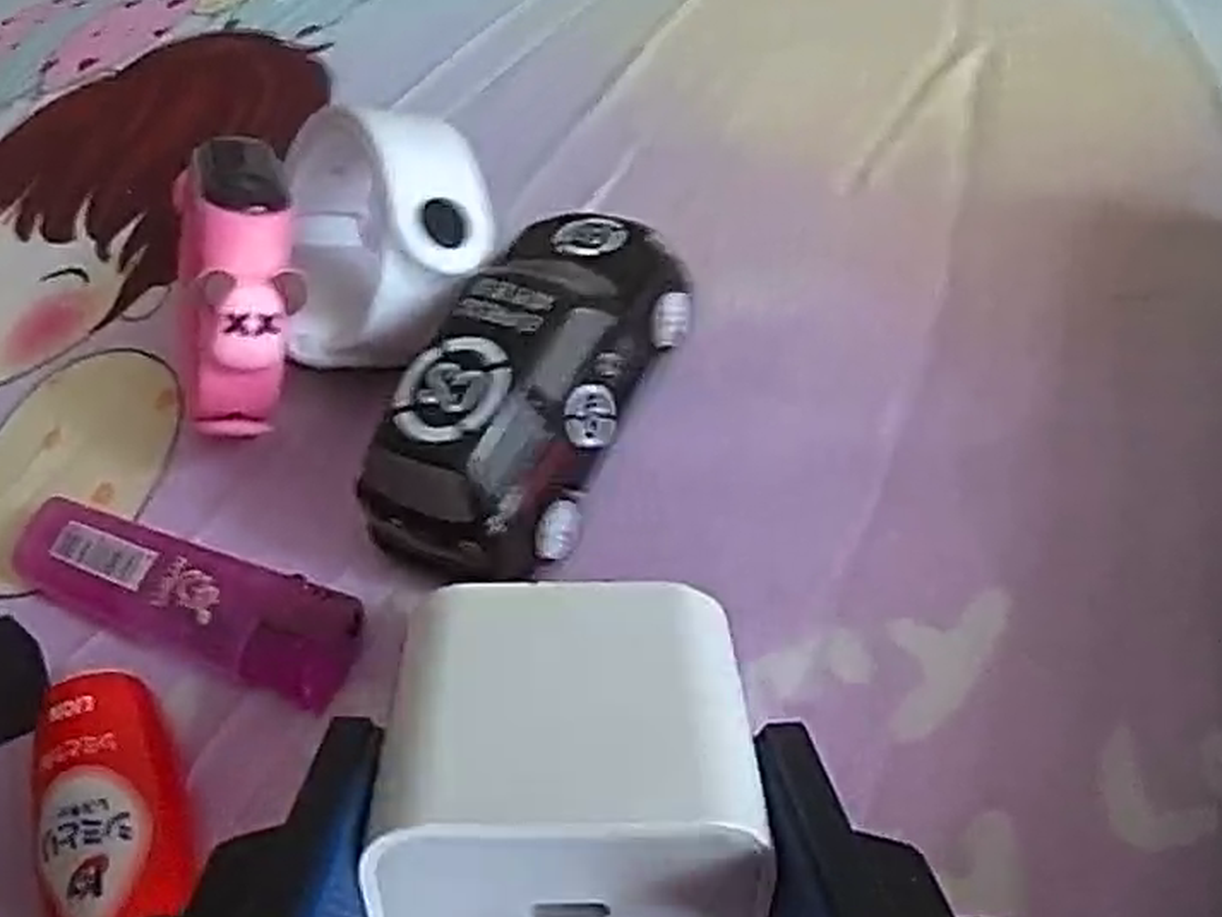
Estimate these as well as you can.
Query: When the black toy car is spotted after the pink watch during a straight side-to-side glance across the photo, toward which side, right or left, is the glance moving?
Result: right
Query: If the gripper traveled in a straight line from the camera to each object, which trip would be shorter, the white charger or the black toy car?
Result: the white charger
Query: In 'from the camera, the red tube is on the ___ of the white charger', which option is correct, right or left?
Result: left
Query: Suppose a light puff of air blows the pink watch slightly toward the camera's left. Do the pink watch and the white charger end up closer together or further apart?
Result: further apart
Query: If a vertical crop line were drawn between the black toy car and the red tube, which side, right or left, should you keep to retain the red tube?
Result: left
